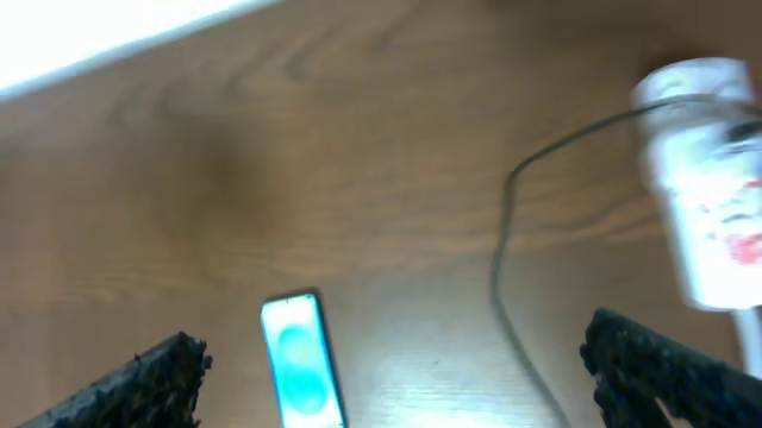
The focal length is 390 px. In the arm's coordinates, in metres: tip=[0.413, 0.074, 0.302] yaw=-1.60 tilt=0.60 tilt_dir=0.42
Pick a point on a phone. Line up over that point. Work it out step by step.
Phone: pixel (295, 356)
Spot straight below the gripper: (466, 277)
Offset right in the image ≈ -0.189 m
Offset up in the image ≈ -0.094 m
Image right, in the arm's axes = (cos(yaw), sin(yaw)) = (cos(-1.60), sin(-1.60)) = (-0.029, -1.000)
Image up, in the arm's axes = (-sin(yaw), cos(yaw)) = (1.000, -0.029)
Move = offset right · image right + offset up · image up = -0.189 · (-0.029, -1.000) + (-0.094) · (1.000, -0.029) = (-0.089, 0.192) m
Goal = tip + move = (0.413, 0.074) + (-0.089, 0.192) = (0.324, 0.266) m
Length of the move = √((-0.089)² + 0.192²) = 0.212 m
Lined up already (within 0.02 m)? 0.212 ≥ 0.02, so no
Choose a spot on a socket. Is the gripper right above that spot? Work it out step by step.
Socket: pixel (704, 203)
Spot straight below the gripper: (466, 277)
Offset right in the image ≈ 0.195 m
Offset up in the image ≈ 0.067 m
Image right, in the arm's axes = (cos(yaw), sin(yaw)) = (cos(-1.60), sin(-1.60)) = (-0.029, -1.000)
Image up, in the arm's axes = (-sin(yaw), cos(yaw)) = (1.000, -0.029)
Move = offset right · image right + offset up · image up = 0.195 · (-0.029, -1.000) + 0.067 · (1.000, -0.029) = (0.061, -0.197) m
Goal = tip + move = (0.413, 0.074) + (0.061, -0.197) = (0.474, -0.123) m
Length of the move = √(0.061² + (-0.197)²) = 0.206 m
Lined up (within 0.02 m)? 0.206 ≥ 0.02, so no
